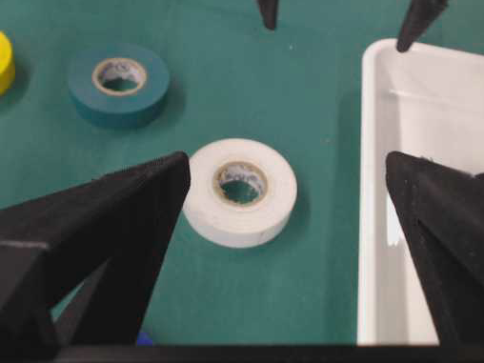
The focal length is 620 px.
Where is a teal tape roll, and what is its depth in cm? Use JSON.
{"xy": [117, 81], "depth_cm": 45.8}
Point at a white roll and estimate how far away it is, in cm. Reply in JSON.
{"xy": [231, 224], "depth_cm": 38.2}
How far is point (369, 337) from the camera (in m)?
0.330
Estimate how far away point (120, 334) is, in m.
0.116
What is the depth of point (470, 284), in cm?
12.3
